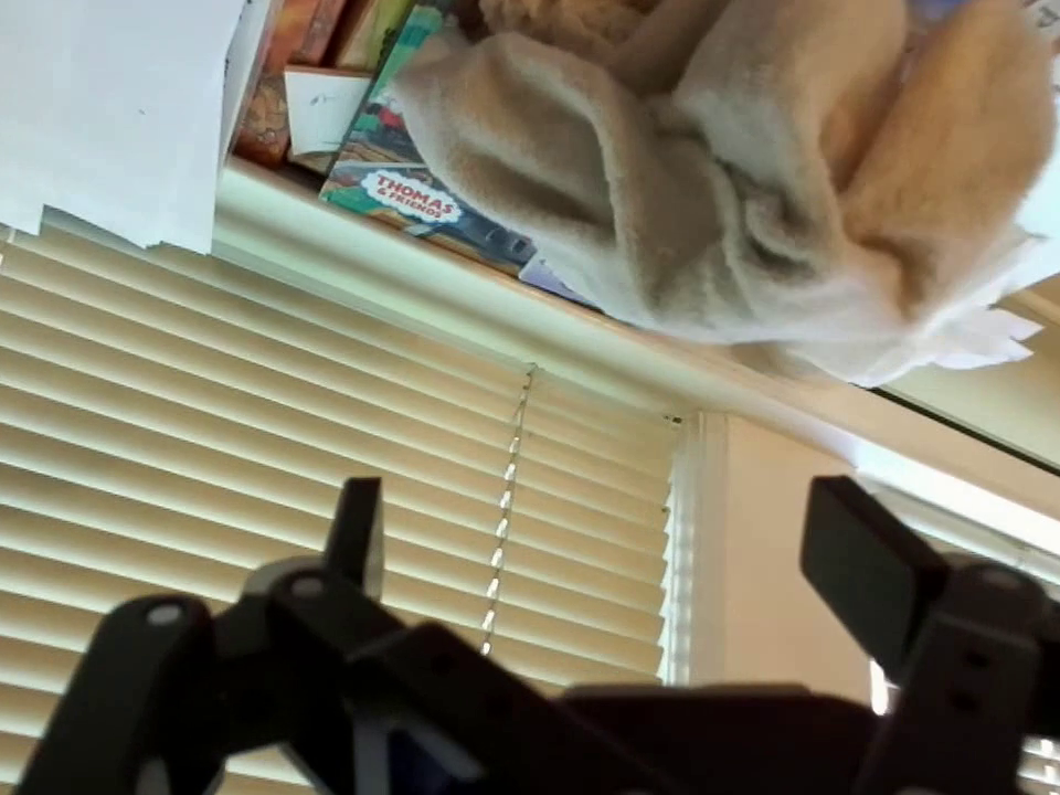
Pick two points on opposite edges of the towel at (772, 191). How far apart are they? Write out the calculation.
Real size ≈ 18.3 cm
Edge pixels: (454, 191), (1027, 191)
Size in the image = 1027 - 454 = 573 px
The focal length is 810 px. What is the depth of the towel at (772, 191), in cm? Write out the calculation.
Depth = focal length × real size / size in the image = 810 × 18.3 / 573 = 25.9 cm
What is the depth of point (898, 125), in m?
0.242
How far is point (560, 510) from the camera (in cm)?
52.2
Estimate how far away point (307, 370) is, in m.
0.472
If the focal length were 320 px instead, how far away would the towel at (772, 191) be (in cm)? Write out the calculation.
Depth = focal length × real size / size in the image = 320 × 18.3 / 573 = 10.2 cm
